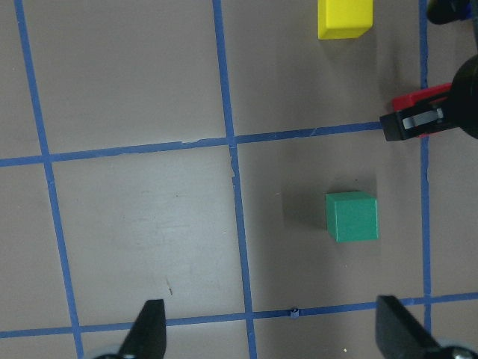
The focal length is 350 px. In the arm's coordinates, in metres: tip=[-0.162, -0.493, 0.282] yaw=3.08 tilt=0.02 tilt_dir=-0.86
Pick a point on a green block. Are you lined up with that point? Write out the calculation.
Green block: pixel (352, 215)
Going straight down, the gripper lands at: (254, 202)
Gap right in the image ≈ 0.112 m
Gap up in the image ≈ -0.008 m
Image right, in the arm's axes = (cos(yaw), sin(yaw)) = (cos(3.08), sin(3.08)) = (-0.998, 0.062)
Image up, in the arm's axes = (-sin(yaw), cos(yaw)) = (-0.062, -0.998)
Move = gap right * image right + gap up * image up = 0.112 * (-0.998, 0.062) + (-0.008) * (-0.062, -0.998) = (-0.111, 0.015) m
New position = tip + move = (-0.162, -0.493) + (-0.111, 0.015) = (-0.273, -0.478) m
Length of the move = sqrt((-0.111)^2 + 0.015^2) = 0.112 m
Lined up (within 0.02 m)? 0.112 >= 0.02, so no
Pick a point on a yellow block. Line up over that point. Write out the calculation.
Yellow block: pixel (344, 19)
Going straight down, the gripper lands at: (254, 202)
Gap right in the image ≈ 0.098 m
Gap up in the image ≈ 0.205 m
Image right, in the arm's axes = (cos(yaw), sin(yaw)) = (cos(3.08), sin(3.08)) = (-0.998, 0.062)
Image up, in the arm's axes = (-sin(yaw), cos(yaw)) = (-0.062, -0.998)
Move = gap right * image right + gap up * image up = 0.098 * (-0.998, 0.062) + 0.205 * (-0.062, -0.998) = (-0.111, -0.199) m
New position = tip + move = (-0.162, -0.493) + (-0.111, -0.199) = (-0.273, -0.692) m
Length of the move = sqrt((-0.111)^2 + (-0.199)^2) = 0.228 m
Already lined up (within 0.02 m)? 0.228 >= 0.02, so no
